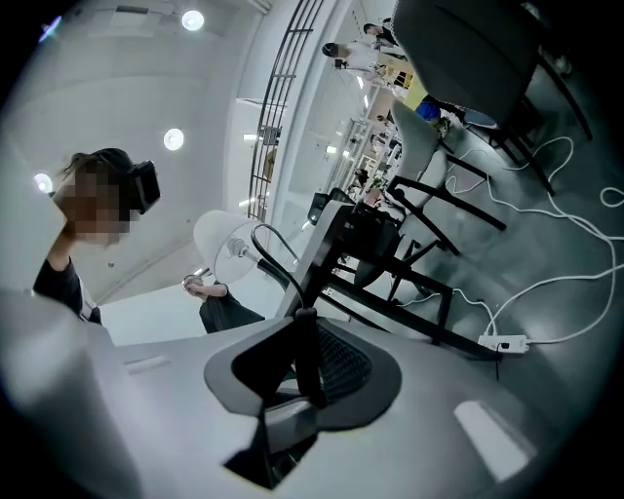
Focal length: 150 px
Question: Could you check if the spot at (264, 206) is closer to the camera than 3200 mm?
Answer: No.

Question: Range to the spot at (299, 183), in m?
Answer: About 3.741 m from the camera.

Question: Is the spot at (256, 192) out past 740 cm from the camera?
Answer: No.

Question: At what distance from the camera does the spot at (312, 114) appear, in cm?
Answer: Around 245.9 cm.

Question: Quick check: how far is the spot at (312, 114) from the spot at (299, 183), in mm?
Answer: That's roughly 1699 mm.

